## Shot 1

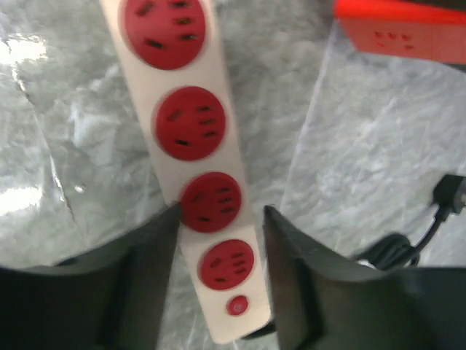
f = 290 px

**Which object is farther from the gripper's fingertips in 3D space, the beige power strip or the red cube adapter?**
The red cube adapter

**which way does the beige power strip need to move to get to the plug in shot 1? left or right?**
Right

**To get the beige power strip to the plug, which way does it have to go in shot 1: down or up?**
Down

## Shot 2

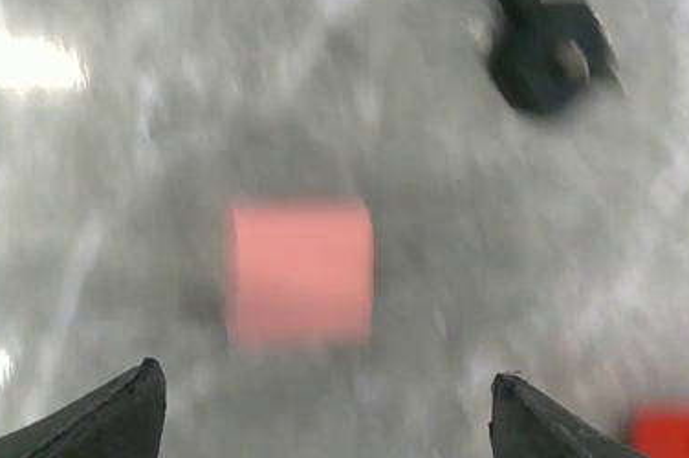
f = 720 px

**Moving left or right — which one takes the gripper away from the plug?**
Left

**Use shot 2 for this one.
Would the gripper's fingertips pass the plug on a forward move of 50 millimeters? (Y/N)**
N

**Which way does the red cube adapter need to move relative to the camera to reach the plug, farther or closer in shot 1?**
Farther

